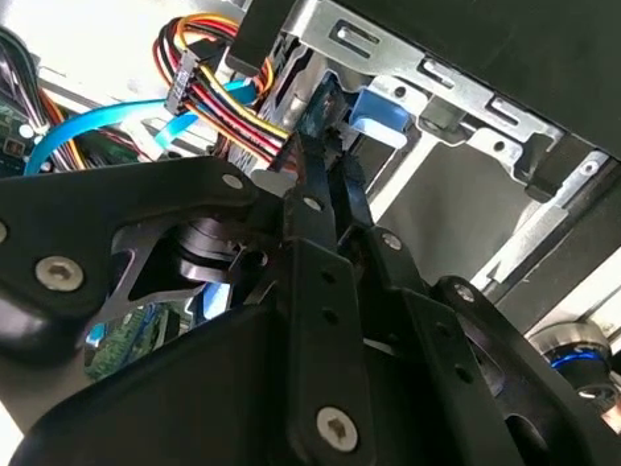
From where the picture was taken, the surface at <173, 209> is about 3.7 in away.
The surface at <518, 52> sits 4.9 in from the camera.
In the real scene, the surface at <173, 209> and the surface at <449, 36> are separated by 3.0 in, point to point.
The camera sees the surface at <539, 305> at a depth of 6.9 in.
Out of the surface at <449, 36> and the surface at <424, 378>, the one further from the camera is the surface at <449, 36>.
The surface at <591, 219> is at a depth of 6.1 in.
